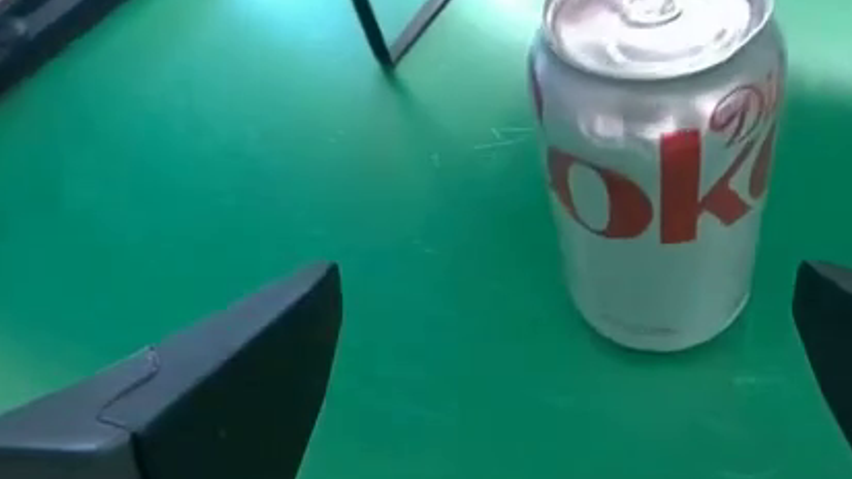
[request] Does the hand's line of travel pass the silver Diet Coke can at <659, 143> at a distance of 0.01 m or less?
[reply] No
